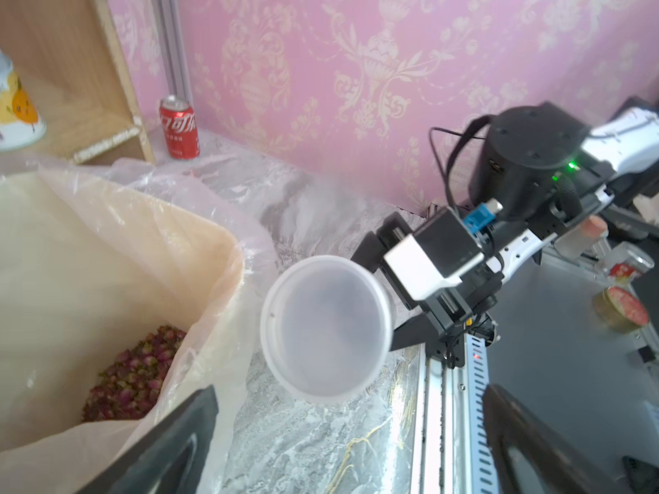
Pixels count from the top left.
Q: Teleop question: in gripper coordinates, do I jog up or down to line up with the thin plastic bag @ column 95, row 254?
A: The gripper should go down.
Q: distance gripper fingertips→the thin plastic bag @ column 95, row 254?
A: Something like 0.316 m.
